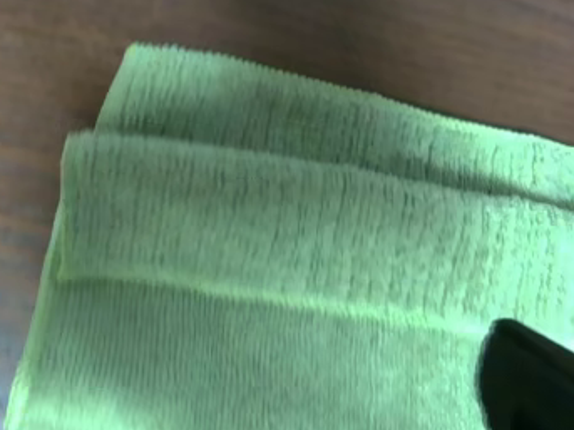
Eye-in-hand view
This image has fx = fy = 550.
The small light-green terry cloth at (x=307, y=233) lies ahead of the gripper tips, along the gripper axis, by 0.090 m.
The small light-green terry cloth is positioned to the gripper's right.
